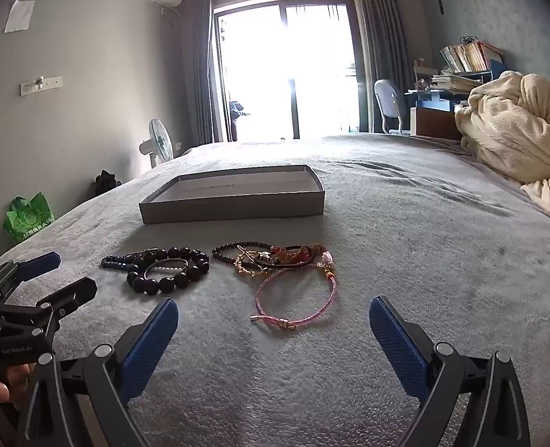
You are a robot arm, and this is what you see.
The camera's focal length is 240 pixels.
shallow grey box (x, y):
(232, 201)
